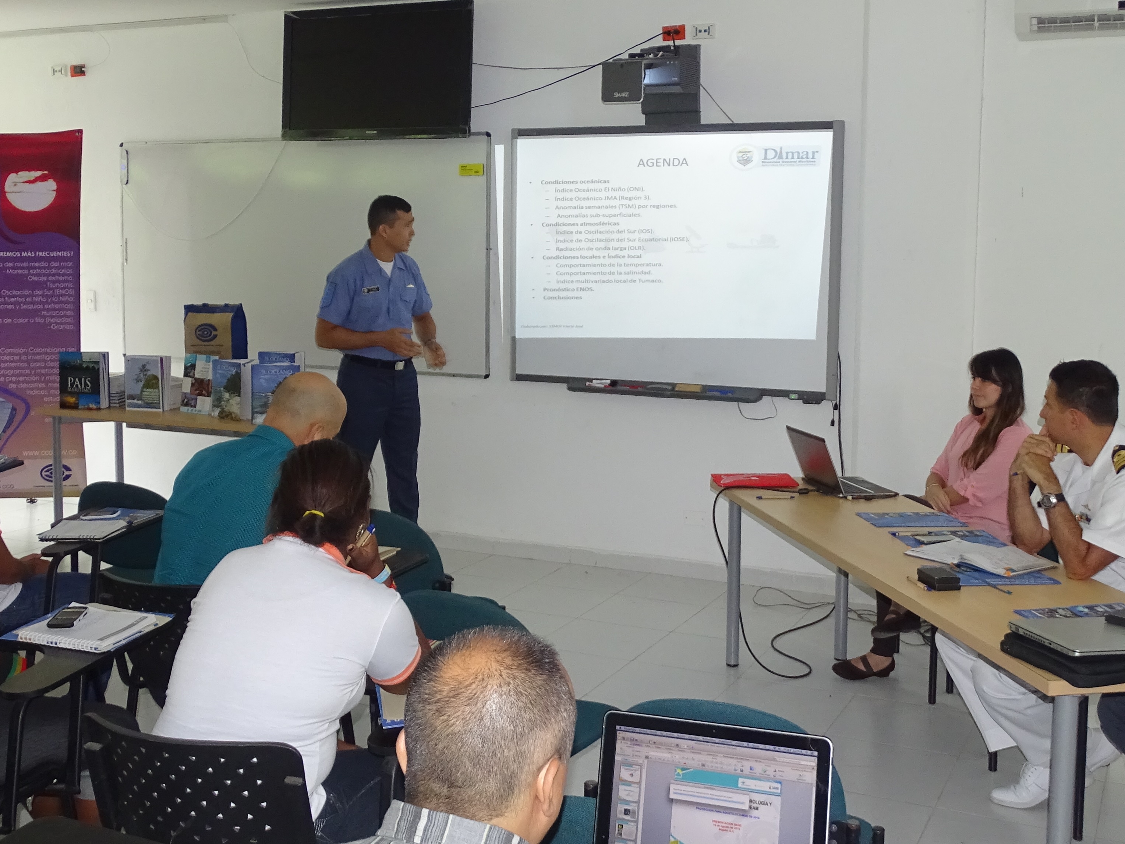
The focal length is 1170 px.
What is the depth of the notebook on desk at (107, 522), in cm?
344.9
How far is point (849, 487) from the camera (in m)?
4.17
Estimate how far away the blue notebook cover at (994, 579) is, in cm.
299.0
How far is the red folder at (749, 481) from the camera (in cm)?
435.9
